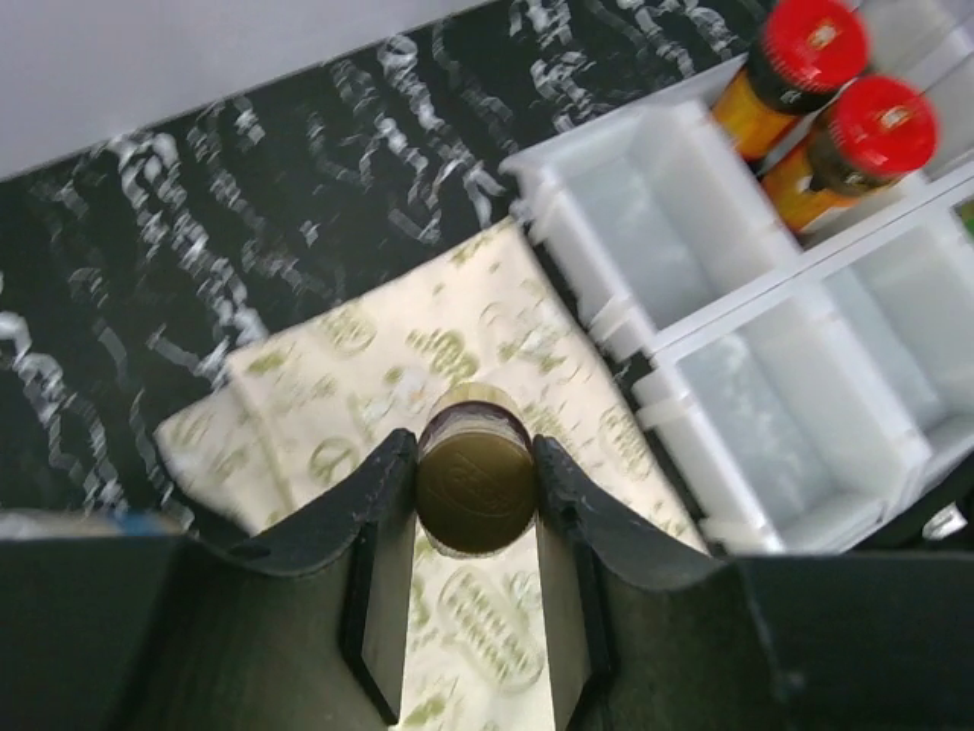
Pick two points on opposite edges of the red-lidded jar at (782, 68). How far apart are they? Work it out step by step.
Physical size ≈ 5.9 cm
Edges: (757, 41), (819, 108)
Size in the image = √((819 - 757)² + (108 - 41)²) = 91 px
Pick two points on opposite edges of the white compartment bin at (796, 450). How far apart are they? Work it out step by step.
Physical size ≈ 13.9 cm
Edges: (690, 486), (879, 378)
Size in the image = √((879 - 690)² + (486 - 378)²) = 218 px
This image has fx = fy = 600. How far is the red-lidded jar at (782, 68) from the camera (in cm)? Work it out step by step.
Distance = focal length × physical size / size in the image = 600 × 5.9 / 91 = 38.9 cm
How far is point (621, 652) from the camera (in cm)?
6.7
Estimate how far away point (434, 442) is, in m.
0.132
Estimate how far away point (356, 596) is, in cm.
7.5
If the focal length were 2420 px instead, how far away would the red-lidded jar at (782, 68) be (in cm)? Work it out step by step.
Distance = focal length × physical size / size in the image = 2420 × 5.9 / 91 = 156.9 cm
